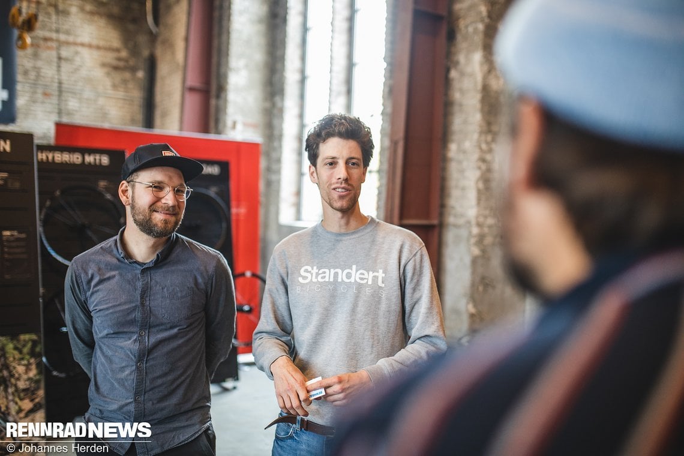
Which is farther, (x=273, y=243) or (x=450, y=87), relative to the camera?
(x=273, y=243)

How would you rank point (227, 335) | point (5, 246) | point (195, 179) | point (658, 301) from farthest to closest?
point (195, 179), point (5, 246), point (227, 335), point (658, 301)

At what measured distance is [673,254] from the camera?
43 centimetres

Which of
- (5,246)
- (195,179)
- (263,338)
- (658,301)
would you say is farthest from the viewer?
(195,179)

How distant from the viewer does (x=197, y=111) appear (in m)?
8.33

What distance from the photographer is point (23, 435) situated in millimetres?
2705

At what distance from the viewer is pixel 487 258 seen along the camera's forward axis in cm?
482

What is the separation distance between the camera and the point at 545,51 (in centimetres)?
46

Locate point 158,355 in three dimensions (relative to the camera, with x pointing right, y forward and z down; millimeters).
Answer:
(-659, 1950, 457)

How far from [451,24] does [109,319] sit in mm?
4323

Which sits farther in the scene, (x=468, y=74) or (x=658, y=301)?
(x=468, y=74)

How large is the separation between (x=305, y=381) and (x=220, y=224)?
3.35 m

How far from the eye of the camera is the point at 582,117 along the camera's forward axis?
1.46ft

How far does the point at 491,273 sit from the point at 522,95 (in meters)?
4.48

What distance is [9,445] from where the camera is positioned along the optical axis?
258 centimetres

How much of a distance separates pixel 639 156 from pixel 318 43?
7.89 meters

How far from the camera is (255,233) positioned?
604 cm

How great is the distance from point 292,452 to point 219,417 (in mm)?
2780

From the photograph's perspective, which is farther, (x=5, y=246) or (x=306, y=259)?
(x=5, y=246)

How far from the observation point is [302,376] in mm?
1643

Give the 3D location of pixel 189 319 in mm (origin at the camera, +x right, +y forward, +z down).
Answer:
(-568, 2023, 340)

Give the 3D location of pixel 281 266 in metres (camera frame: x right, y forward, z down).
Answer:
(-0.21, 1.88, 0.13)

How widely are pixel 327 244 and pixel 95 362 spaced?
0.99 m
